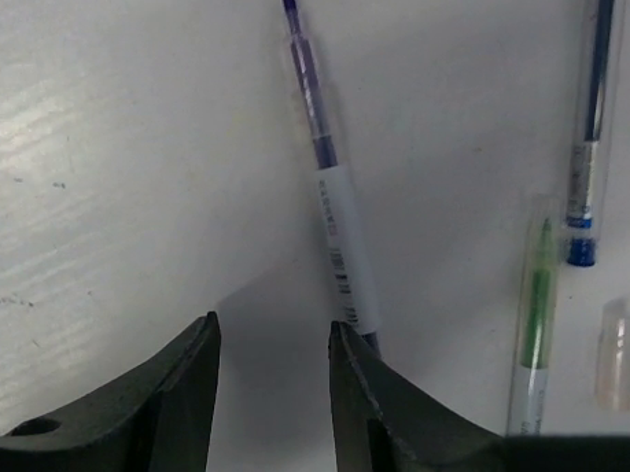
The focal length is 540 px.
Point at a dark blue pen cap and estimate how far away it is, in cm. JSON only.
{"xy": [582, 249], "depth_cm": 16.1}
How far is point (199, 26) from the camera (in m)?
0.136
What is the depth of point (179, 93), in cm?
13.9
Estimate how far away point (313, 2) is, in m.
0.138
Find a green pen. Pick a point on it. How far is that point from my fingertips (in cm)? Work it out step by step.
Where the fingertips would meet: pixel (274, 330), depth ≈ 14.9 cm
Green pen: pixel (542, 235), depth ≈ 16.3 cm
Ahead = object depth - fingertip depth = 16.3 - 14.9 = 1.4 cm
Right of the fingertips ≈ 8.1 cm
Down from the fingertips ≈ -2.7 cm
Distance = sqrt(ahead^2 + right^2 + down^2) = sqrt(1.4^2 + 8.1^2 + (-2.7)^2) = 8.7 cm
